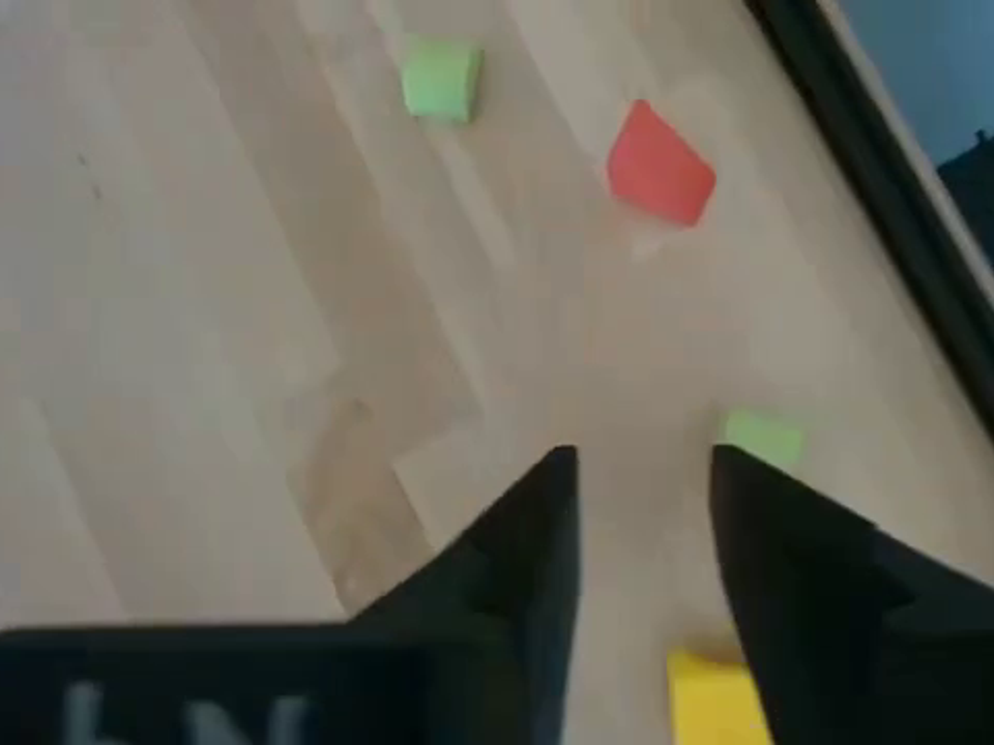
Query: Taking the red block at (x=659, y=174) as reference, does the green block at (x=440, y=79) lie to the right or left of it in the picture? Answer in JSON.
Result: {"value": "left"}
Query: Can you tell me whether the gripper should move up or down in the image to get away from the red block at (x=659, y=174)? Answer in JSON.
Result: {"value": "down"}
